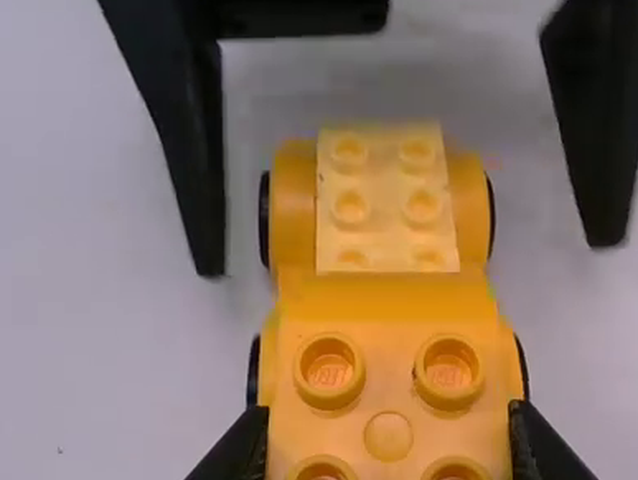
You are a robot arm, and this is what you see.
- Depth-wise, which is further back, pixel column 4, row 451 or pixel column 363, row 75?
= pixel column 363, row 75
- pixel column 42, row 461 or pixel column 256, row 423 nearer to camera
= pixel column 256, row 423
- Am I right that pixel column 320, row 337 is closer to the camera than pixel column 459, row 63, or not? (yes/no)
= Yes.
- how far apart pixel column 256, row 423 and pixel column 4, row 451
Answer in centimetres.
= 10.1
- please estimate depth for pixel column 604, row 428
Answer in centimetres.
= 15.9
